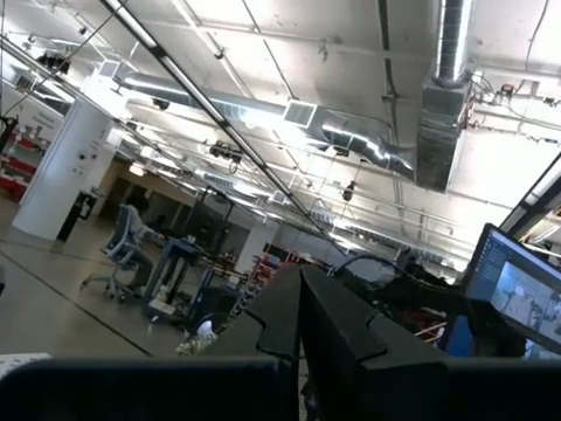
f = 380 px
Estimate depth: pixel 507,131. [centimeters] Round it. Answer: About 308 centimeters.
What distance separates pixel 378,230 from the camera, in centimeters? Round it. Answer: Estimated at 541 centimeters.
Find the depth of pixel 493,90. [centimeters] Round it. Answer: Estimated at 283 centimeters.
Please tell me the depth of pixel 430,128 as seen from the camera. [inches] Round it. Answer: I'd estimate 116 inches.
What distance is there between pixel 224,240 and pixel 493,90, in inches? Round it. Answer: Approximately 130 inches.
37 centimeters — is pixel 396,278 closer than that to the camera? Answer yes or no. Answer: No.
